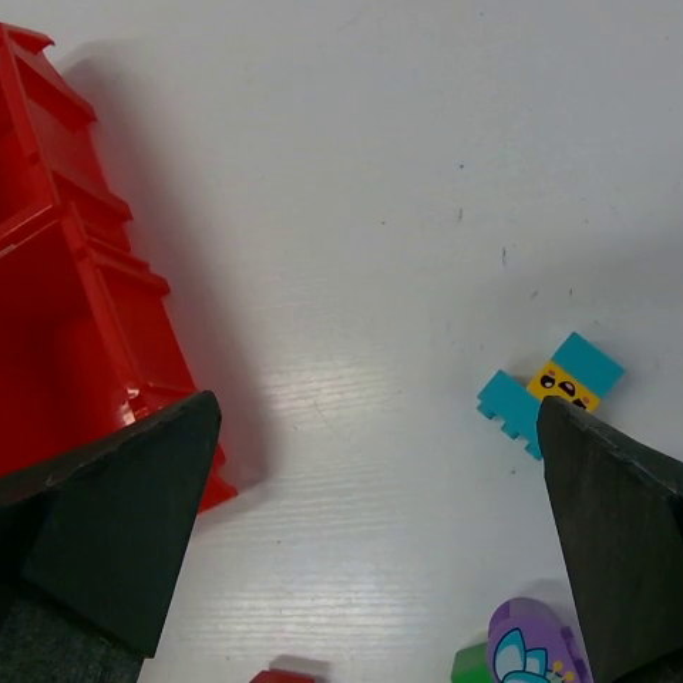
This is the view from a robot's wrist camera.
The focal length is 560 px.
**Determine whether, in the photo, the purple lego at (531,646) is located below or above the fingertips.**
Below.

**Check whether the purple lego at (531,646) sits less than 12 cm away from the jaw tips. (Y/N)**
N.

